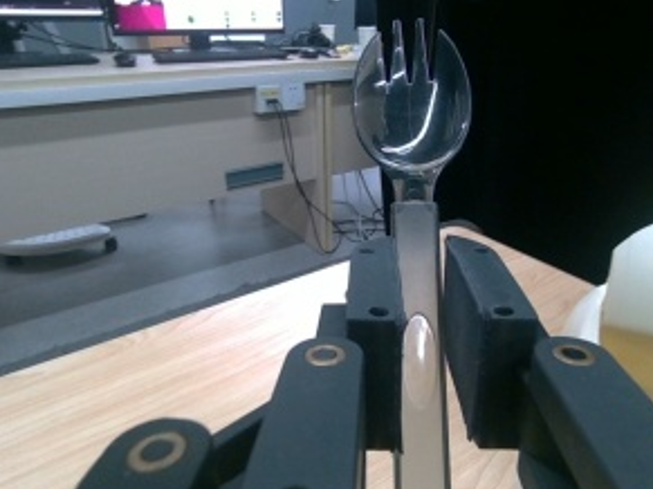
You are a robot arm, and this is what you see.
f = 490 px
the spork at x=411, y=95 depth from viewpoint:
11 cm
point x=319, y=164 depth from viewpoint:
175 cm
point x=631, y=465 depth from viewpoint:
5 cm
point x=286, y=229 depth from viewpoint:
211 cm
